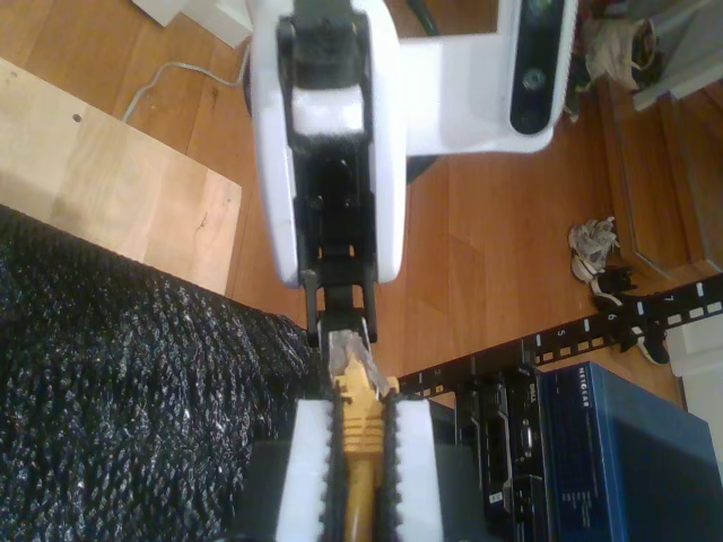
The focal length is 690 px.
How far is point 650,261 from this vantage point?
304.0 centimetres

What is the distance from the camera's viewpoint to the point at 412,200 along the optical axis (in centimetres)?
234.1

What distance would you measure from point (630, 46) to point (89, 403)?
12.539 ft

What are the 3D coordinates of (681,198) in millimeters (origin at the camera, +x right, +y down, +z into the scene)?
(1458, -328, 3241)

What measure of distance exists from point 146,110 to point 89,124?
111.5cm

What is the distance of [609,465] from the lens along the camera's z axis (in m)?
0.50

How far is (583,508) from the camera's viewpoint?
492 millimetres

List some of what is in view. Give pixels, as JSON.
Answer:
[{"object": "cable", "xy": [357, 457]}]

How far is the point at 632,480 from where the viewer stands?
0.52 metres

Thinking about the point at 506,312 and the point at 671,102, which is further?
the point at 671,102

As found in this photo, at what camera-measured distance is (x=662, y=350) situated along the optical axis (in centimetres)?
305.6

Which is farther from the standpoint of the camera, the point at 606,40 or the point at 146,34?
the point at 606,40

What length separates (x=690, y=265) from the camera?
9.925 ft

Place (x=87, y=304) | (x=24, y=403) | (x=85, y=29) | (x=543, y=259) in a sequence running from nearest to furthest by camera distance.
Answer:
(x=24, y=403), (x=87, y=304), (x=85, y=29), (x=543, y=259)

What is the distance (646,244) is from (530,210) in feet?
2.05

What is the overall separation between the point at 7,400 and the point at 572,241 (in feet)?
9.20

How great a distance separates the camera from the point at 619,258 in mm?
3101

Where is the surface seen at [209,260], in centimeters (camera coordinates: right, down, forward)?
(-16.3, -0.8, 69.9)
